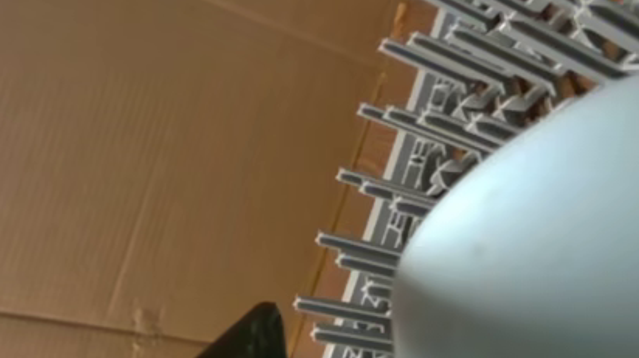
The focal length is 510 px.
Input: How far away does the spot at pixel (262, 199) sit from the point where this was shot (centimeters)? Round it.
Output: Approximately 62 cm
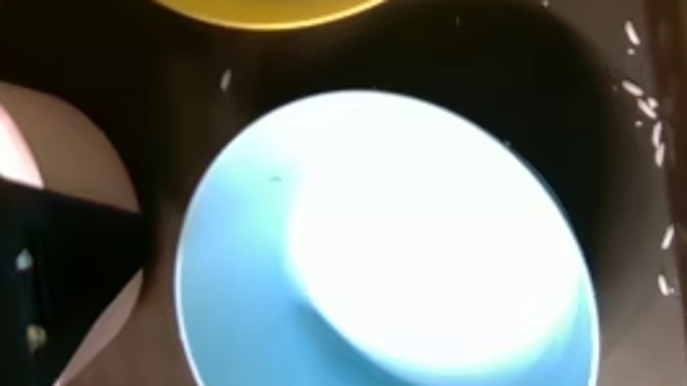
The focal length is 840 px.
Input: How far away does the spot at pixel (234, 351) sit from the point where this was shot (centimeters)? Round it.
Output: Approximately 25 cm
